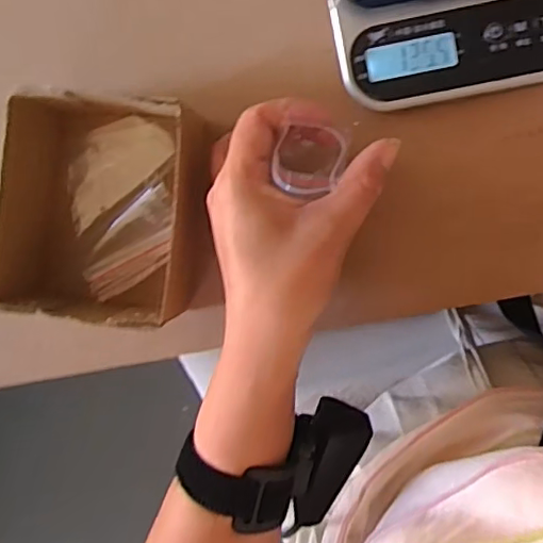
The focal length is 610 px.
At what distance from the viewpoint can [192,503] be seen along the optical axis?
1.095ft

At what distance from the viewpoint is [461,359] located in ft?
1.467

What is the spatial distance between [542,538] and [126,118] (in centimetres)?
31.8

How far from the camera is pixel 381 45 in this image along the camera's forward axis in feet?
1.137

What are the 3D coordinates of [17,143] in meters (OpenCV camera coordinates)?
(-0.147, -0.079, 0.358)

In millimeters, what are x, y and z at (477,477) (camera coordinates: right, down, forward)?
(102, 97, 310)

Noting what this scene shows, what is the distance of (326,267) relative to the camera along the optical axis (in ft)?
0.984

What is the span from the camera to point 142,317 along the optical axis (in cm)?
35.5

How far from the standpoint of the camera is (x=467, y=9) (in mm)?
335

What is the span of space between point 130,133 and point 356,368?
0.866 ft

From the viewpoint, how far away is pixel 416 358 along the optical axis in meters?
0.508

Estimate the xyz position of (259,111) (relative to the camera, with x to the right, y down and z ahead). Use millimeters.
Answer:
(-5, -86, 308)

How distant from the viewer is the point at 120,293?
39.2 cm

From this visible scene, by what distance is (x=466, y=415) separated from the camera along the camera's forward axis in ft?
1.304
